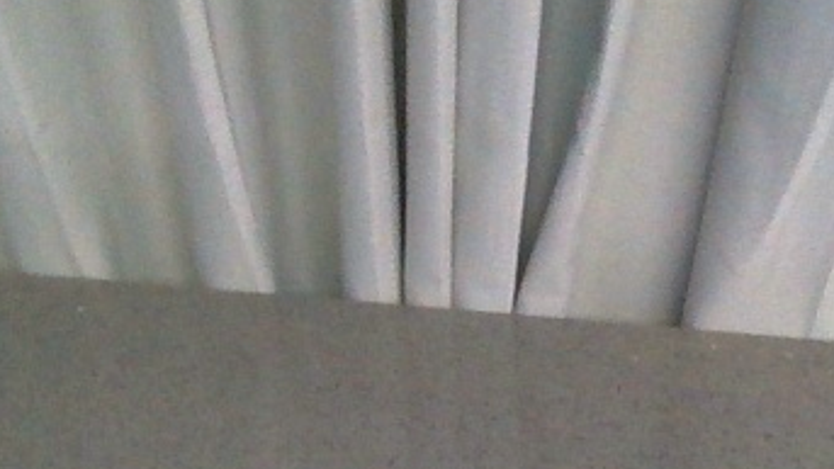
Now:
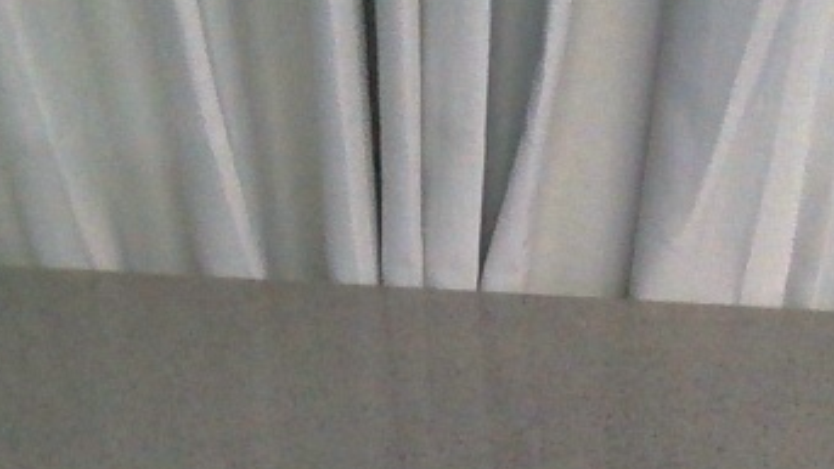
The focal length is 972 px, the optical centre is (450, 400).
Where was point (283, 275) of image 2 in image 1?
[293, 289]
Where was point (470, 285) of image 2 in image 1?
[505, 306]
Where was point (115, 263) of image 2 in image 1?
[104, 270]
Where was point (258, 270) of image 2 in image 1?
[265, 283]
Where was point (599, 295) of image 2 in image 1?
[650, 320]
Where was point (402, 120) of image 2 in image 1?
[432, 125]
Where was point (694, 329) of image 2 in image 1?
[759, 368]
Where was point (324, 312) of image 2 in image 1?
[339, 337]
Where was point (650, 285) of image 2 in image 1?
[709, 310]
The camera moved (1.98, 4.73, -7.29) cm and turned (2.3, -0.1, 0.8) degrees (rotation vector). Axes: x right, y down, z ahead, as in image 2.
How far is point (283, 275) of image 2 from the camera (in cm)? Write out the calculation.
Same point in image 1: (293, 289)
Lens distortion: small
Corrected for the turn = (293, 289) rotated by (-2.3, 0.1, -0.8) degrees = (294, 331)
Disparity in y = 331 - 275 = 56 px
Pixels from centre = 331 - 400 = -69 px
Depth = (focal length * move down - pixels from centre * move ahead) / disparity = (972 * 4.73 - (-69) * (-7.29)) / 56 = (4597.56 - 503.01) / 56 = 4094.55 / 56 = 73.1 cm
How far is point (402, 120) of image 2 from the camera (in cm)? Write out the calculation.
Same point in image 1: (432, 125)
Lens distortion: small
Corrected for the turn = (432, 125) rotated by (-2.3, 0.1, -0.8) degrees = (430, 167)
Disparity in y = 167 - 120 = 47 px
Pixels from centre = 167 - 400 = -233 px
Depth = (focal length * move down - pixels from centre * move ahead) / disparity = (972 * 4.73 - (-233) * (-7.29)) / 47 = (4597.56 - 1698.57) / 47 = 2898.99 / 47 = 61.7 cm
